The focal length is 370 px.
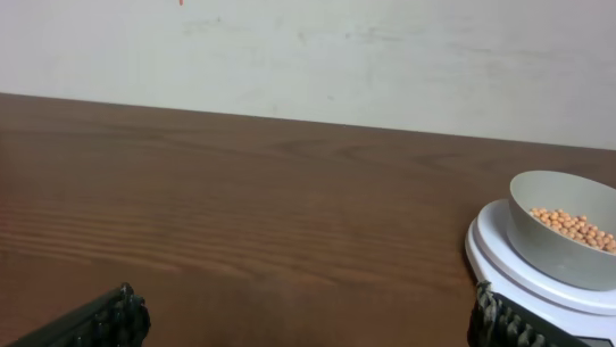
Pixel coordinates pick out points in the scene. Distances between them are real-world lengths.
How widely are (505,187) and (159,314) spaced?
435 mm

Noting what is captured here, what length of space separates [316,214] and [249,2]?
32.9cm

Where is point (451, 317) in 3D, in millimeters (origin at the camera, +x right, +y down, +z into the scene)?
(116, 116, 292)

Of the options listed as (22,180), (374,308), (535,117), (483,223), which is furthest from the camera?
(535,117)

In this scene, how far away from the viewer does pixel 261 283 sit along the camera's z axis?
30.7 cm

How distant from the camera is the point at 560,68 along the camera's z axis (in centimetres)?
55.7

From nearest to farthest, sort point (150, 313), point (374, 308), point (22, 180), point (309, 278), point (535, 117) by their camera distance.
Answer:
point (150, 313) < point (374, 308) < point (309, 278) < point (22, 180) < point (535, 117)

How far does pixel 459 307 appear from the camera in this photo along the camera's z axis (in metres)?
0.302

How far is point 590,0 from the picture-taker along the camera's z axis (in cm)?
51.1

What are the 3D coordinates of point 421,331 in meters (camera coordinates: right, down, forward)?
(0.087, 0.122, 0.279)

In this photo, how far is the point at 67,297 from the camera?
0.279 meters

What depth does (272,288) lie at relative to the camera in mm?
303

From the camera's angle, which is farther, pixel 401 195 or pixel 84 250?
pixel 401 195

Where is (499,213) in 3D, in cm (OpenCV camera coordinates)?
(18.4, 3.8, 35.0)

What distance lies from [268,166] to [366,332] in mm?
257

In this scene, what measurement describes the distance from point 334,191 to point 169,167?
7.98 inches

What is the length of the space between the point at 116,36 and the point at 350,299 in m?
0.515

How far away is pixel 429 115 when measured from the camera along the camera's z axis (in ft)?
1.981

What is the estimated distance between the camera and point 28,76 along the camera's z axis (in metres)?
0.593

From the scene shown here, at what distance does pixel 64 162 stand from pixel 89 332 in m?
0.442

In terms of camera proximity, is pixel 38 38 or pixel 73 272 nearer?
pixel 73 272

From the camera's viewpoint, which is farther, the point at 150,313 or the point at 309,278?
the point at 309,278

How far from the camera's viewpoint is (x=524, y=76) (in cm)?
56.6
